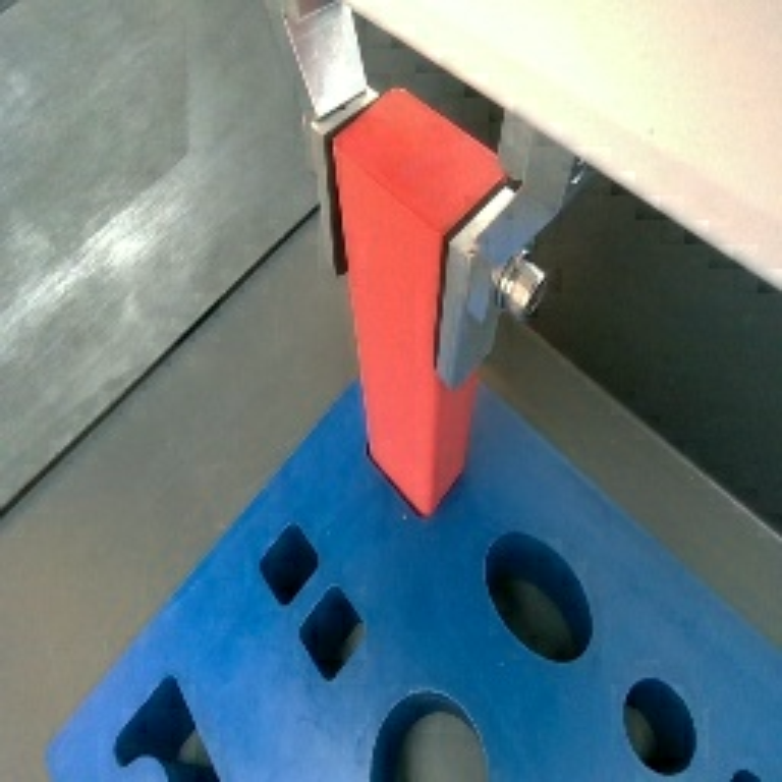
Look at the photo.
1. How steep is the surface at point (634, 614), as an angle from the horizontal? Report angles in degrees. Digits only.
4
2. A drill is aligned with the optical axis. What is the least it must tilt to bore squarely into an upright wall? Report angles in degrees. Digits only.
55
